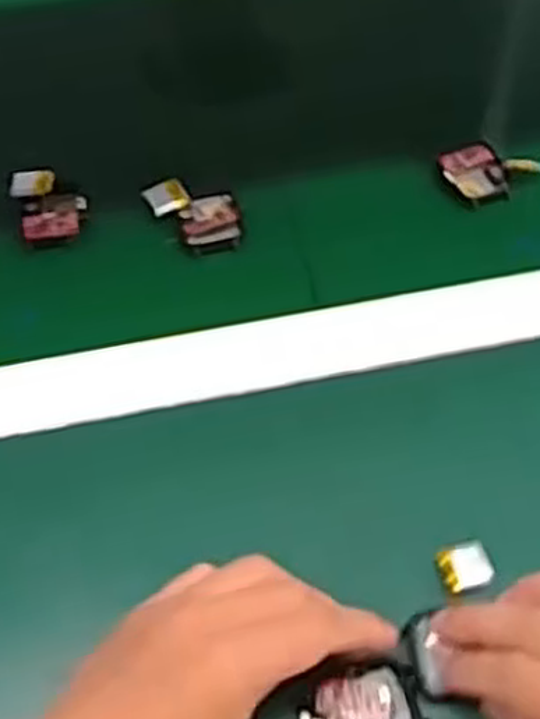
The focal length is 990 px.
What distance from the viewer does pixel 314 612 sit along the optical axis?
38.5 cm

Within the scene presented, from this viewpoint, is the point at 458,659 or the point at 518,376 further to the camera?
the point at 518,376

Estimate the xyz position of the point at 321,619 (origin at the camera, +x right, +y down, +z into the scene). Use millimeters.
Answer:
(20, 98, 384)

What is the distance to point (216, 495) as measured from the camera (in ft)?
1.624

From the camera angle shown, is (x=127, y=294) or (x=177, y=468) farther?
(x=127, y=294)

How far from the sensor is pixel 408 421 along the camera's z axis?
507mm

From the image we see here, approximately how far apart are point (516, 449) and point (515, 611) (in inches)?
4.24

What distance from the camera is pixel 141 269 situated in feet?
1.824

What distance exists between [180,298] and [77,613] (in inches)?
6.98

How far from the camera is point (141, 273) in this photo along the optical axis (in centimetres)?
55.6

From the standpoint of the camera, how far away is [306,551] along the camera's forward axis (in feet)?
1.634

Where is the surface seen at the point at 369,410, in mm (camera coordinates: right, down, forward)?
(51, 25, 509)

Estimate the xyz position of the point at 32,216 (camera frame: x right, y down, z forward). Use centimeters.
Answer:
(-13.5, -8.2, 56.2)

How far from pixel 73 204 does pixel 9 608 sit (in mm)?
223

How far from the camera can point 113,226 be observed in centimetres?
55.7

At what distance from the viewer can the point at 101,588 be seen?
1.561ft

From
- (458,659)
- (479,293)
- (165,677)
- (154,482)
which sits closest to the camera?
(165,677)

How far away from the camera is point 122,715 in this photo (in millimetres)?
361

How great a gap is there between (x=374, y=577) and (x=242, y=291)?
17.0cm

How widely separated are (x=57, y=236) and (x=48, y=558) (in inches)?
7.20

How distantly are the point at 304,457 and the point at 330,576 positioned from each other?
59 mm

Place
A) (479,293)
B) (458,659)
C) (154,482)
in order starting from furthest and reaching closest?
(479,293), (154,482), (458,659)

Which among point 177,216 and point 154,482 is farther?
point 177,216
